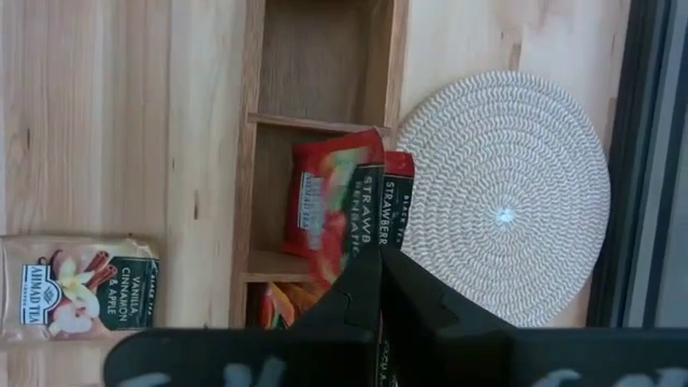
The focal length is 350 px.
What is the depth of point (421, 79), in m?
0.233
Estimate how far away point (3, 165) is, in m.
0.180
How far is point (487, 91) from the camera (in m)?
0.238
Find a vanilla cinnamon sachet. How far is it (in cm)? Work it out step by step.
Pixel: (77, 281)
Endpoints: (79, 238), (79, 339)
Apparent span = 339 - 238 = 101 px
Actual span ≈ 5.7 cm
Depth = focal length · actual span / apparent span = 350 · 5.7 / 101 = 19.8 cm
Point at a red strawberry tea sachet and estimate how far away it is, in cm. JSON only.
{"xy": [318, 238], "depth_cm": 17.9}
